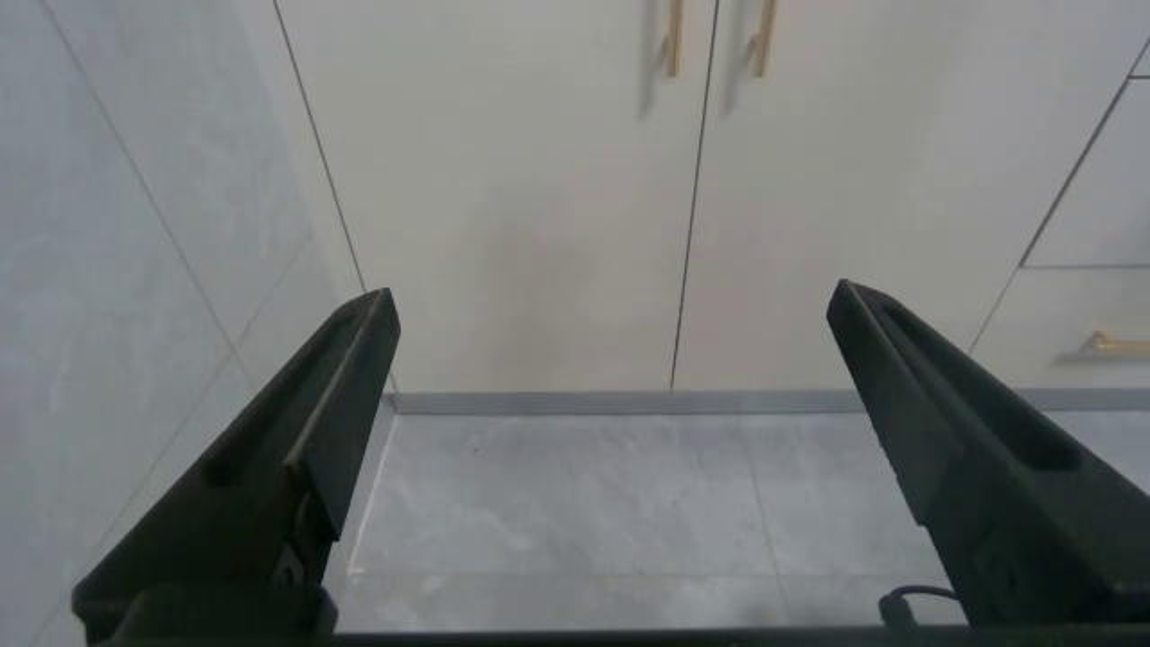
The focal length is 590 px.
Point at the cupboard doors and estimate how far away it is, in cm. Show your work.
Location: (538, 180)
Opposite edges: (340, 194), (690, 194)
Apparent size = 690 - 340 = 350 px
Physical size: about 36.5 cm
Depth = focal length * physical size / apparent size = 590 * 36.5 / 350 = 61.5 cm
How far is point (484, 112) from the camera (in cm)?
55.3
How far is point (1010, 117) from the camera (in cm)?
55.5
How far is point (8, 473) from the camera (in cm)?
33.5
